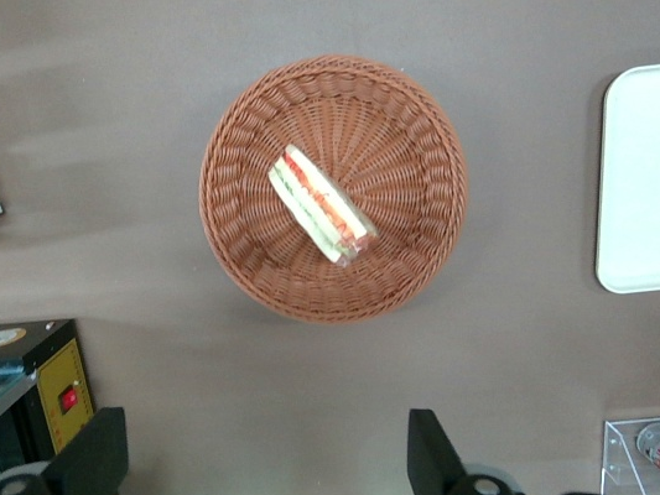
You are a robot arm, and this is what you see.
distance from the triangular beige sandwich at [320, 203] to the cream rectangular tray at [651, 182] is roughly 40.8 centimeters
distance from the spot at pixel [197, 68] to the round reddish-brown wicker basket at [234, 250] is roughly 21.3 centimeters
distance from the spot at pixel [223, 437] to the spot at pixel [263, 404] is roughly 7.9 centimeters
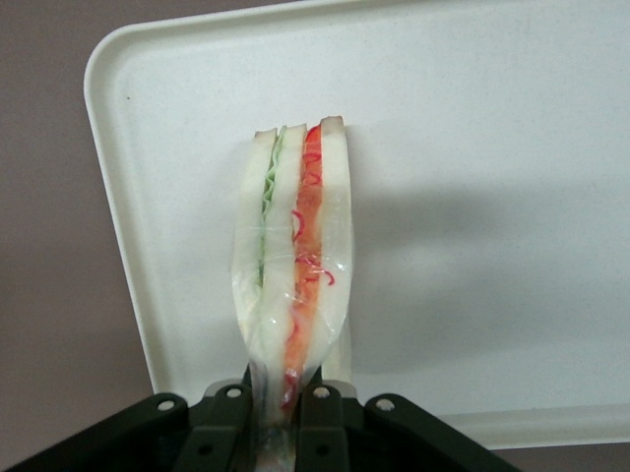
distance from the sandwich at [294, 285] to the tray at [491, 177] is roughly 13.2 centimeters
distance from the spot at pixel [529, 110] to the spot at pixel [204, 253] is roughly 19.9 centimeters
distance from the spot at pixel [330, 155] to the spot at pixel [380, 276] is roughly 8.2 centimeters
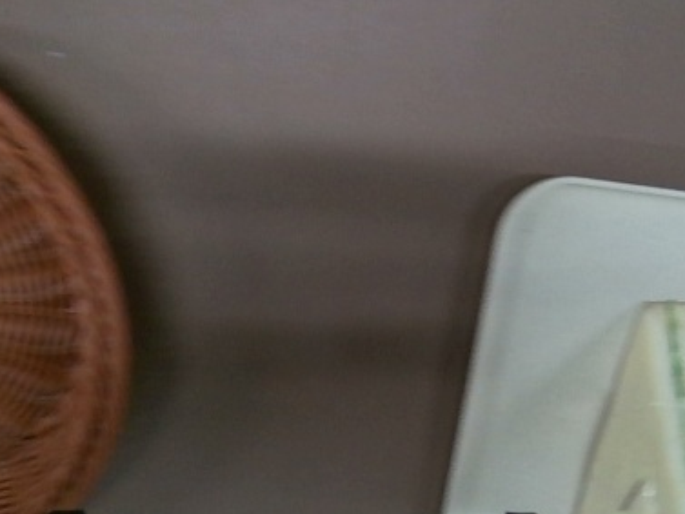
distance from the spot at pixel [404, 396] to the cream tray at [549, 396] is roughly 8.2 centimeters
distance from the spot at pixel [260, 267] to the spot at pixel [402, 349] is roughly 8.9 centimeters
distance from the spot at pixel [246, 20] to the spot at pixel [656, 86] is roughly 20.2 centimeters
